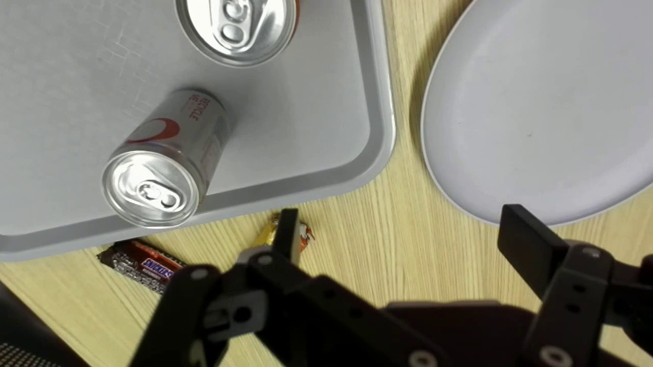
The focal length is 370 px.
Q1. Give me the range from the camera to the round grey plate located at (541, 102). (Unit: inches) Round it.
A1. It's roughly 12 in from the lens.

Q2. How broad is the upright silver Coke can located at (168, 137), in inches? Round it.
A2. Something like 2 in.

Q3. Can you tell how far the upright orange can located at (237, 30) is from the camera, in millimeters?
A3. Looks like 177 mm.

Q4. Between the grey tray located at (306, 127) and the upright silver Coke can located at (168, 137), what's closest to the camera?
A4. Going with the upright silver Coke can.

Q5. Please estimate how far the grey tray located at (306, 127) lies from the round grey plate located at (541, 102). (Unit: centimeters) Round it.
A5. It comes to 20 cm.

